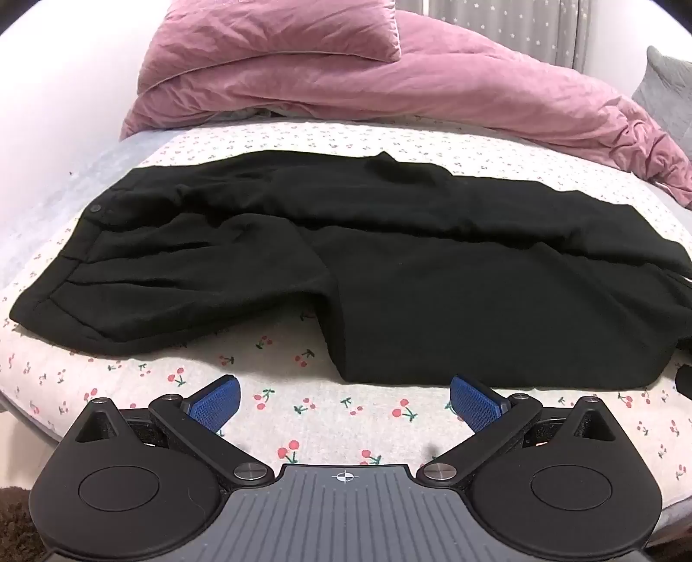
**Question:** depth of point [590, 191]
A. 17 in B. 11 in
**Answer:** A

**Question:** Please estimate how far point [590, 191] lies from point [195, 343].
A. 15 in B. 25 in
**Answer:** B

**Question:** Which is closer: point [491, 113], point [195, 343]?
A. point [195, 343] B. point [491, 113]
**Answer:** A

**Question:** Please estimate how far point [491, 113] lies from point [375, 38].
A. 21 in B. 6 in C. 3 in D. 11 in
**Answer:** D

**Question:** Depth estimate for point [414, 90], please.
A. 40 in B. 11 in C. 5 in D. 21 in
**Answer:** D

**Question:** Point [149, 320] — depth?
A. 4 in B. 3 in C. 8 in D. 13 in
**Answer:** C

